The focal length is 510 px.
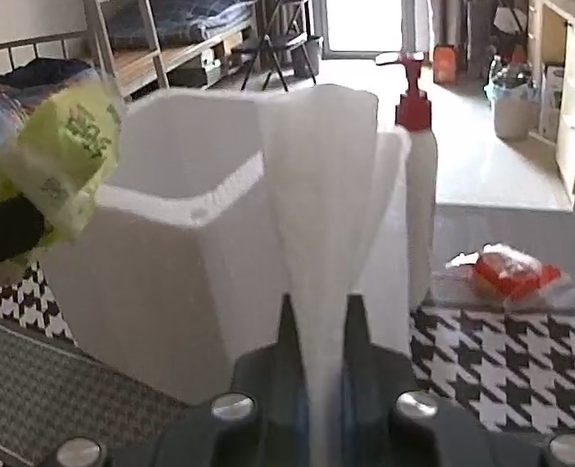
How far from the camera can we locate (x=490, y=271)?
386 mm

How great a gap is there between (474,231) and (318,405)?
417mm

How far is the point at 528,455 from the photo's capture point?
0.232ft

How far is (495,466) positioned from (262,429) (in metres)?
0.037

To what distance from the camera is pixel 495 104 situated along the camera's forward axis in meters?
2.311

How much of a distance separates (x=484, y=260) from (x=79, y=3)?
11.160 feet

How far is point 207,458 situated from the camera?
69mm

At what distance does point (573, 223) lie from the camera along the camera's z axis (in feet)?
1.492

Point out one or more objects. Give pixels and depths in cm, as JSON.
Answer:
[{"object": "white folded tissue sheet", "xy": [320, 211], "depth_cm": 11.2}]

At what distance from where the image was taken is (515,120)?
2307 mm

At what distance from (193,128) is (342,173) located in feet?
0.993

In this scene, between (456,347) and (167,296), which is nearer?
(167,296)

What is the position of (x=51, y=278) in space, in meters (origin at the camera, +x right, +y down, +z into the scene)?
(-0.167, 0.035, 0.329)

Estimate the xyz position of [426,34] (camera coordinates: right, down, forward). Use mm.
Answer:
(1044, -1495, 3491)

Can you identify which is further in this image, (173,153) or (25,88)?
(25,88)

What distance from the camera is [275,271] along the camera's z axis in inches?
11.60

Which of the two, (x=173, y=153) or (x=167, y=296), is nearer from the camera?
(x=167, y=296)

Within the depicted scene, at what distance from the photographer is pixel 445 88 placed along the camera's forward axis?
306.2 centimetres
